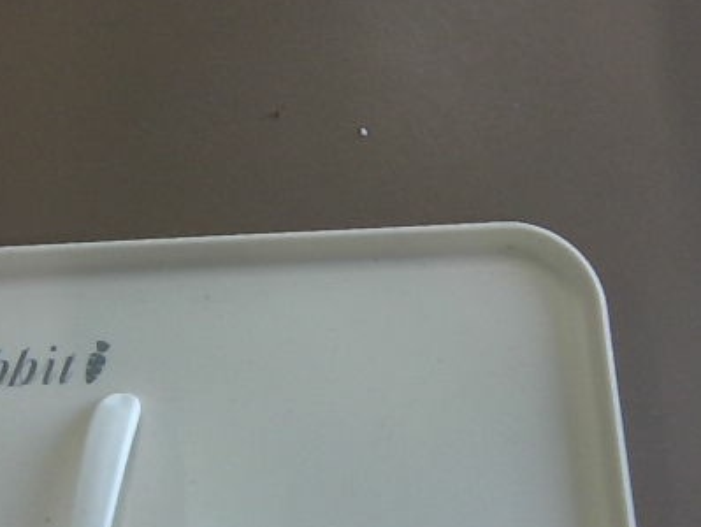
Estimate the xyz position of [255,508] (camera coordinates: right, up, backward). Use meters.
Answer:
(-0.035, -0.092, -0.302)

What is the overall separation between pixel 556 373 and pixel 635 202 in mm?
76

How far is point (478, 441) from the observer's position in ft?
1.00

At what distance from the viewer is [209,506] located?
0.992 feet

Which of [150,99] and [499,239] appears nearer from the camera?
[499,239]

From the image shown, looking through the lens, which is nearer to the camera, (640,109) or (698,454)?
(698,454)

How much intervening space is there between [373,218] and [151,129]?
0.10 metres

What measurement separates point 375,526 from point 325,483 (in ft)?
0.08

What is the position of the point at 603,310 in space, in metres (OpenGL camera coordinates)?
(0.095, -0.018, -0.308)

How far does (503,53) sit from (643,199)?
0.272ft

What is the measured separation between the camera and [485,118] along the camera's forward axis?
33.5cm

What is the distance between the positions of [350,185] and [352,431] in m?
0.10

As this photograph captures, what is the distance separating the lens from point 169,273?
32.2 cm

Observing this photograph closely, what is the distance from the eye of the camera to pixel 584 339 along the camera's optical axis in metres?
0.31

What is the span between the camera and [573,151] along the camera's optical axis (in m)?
0.33

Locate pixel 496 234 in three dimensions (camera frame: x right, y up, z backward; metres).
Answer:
(0.057, 0.011, -0.318)

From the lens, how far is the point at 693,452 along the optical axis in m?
0.30

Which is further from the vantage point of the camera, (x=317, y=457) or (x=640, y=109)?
(x=640, y=109)

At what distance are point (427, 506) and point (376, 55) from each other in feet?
0.60

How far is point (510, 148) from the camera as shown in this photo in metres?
0.33

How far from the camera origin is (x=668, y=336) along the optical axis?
0.31 metres
